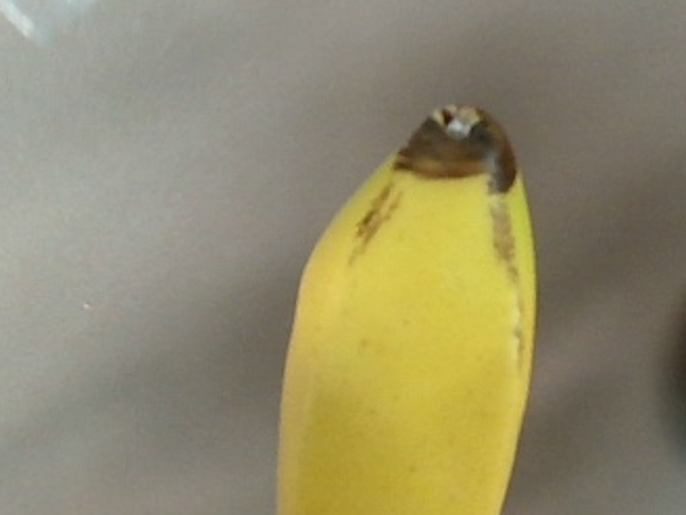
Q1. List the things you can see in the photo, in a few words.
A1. Banana, greyish surface, blurry dark object at the right edge

Q2. Say whether the point at x=188, y=497 sits closer to the lens than the banana located at x=401, y=413 does. Answer yes or no.
A2. No

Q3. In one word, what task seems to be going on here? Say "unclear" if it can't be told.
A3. Unclear

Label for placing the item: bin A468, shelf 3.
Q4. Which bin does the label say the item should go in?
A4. The label says it should go in bin A468.

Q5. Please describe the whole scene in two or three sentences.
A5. A yellow banana with a dark brown tip points upward in a close view, with a few brown marks running down its skin. Behind it is a plain, blurry greyish surface with soft shadows. Part of a dark, blurry object shows at the right edge, and something pale is in the top left corner.

